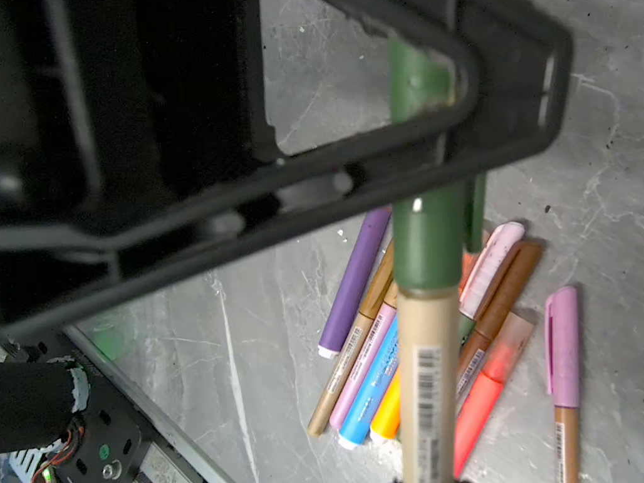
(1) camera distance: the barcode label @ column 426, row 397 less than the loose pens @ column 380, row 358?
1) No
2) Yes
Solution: 2) Yes
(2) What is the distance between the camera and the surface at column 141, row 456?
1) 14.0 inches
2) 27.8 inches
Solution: 1) 14.0 inches
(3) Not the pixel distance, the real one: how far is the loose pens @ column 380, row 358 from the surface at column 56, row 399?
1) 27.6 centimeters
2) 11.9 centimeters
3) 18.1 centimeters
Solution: 1) 27.6 centimeters
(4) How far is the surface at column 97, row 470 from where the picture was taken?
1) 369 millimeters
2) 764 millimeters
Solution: 1) 369 millimeters
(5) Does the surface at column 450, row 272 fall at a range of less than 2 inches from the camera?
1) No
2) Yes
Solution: 1) No
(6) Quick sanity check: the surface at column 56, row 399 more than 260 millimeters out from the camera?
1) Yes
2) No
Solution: 1) Yes
